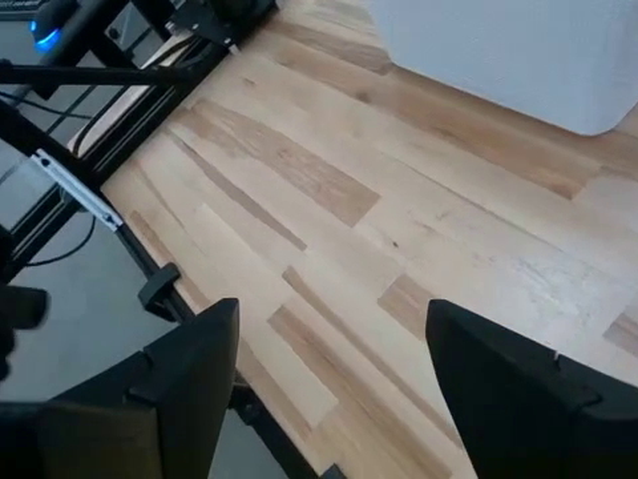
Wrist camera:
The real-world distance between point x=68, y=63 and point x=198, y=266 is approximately 65.4 centimetres.
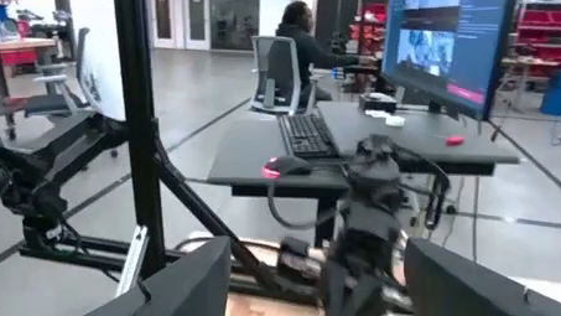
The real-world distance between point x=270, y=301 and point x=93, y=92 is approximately 354.0 centimetres.
